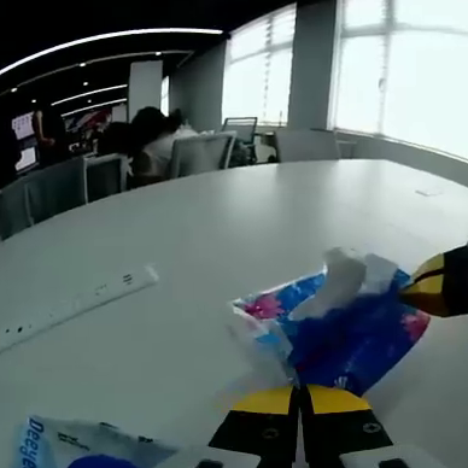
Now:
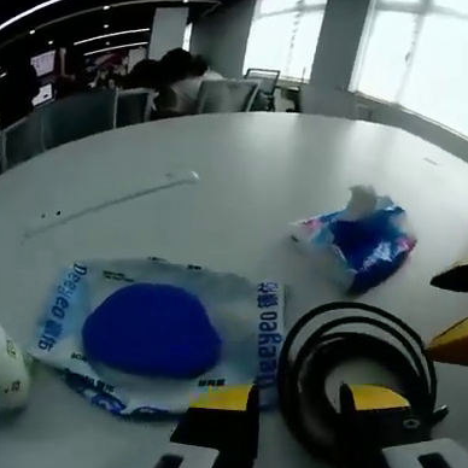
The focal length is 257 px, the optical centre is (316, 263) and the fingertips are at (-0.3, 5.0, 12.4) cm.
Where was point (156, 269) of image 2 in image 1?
[106, 438]
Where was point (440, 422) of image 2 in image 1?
out of view
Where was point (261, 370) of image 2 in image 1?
out of view
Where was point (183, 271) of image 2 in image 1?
[133, 444]
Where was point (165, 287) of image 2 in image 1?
[119, 464]
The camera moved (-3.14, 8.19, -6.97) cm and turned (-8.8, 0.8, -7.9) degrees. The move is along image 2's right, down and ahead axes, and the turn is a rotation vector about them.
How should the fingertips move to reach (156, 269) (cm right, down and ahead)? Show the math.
Same point in image 1: (106, 438)
Lens distortion: too large to triangulate
Estimated depth: about 19.0 cm
Right of the camera: about -13.7 cm
Down from the camera: about 0.5 cm
From the fingertips = (right, down, depth) - fingertips = (-13.7, 0.5, 19.0) - (-0.3, 5.0, 12.4) = (-13.4, -4.5, 6.6) cm
Between the fingers? no
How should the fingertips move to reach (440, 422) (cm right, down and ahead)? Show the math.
Same point in image 1: out of view, so can't triangulate
Estimated depth: about 15.5 cm
Right of the camera: about 9.7 cm
Down from the camera: about 12.4 cm
From the fingertips = (right, down, depth) - fingertips = (9.7, 12.4, 15.5) - (-0.3, 5.0, 12.4) = (10.0, 7.4, 3.1) cm
Between the fingers? no
